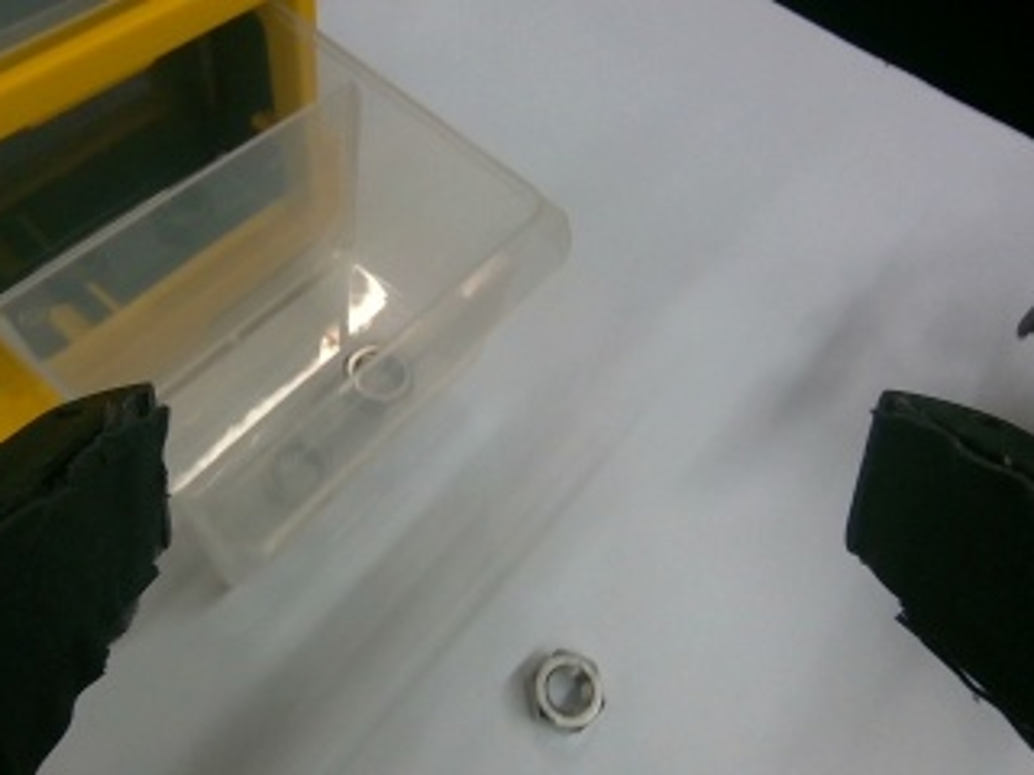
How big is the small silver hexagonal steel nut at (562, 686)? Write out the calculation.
Actual size ≈ 2.2 cm
Edge pixels: (540, 664), (595, 719)
Size in the image = √((595 - 540)² + (719 - 664)²) = 78 px
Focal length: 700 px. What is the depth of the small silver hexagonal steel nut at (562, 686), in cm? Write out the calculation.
Distance = focal length · actual size / size in the image = 700 · 2.2 / 78 = 19.7 cm
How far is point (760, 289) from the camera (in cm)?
30.7
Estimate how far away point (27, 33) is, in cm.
15.8
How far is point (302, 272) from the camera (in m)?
0.27
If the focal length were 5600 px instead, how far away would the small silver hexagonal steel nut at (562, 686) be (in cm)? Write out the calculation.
Distance = focal length · actual size / size in the image = 5600 · 2.2 / 78 = 157.9 cm
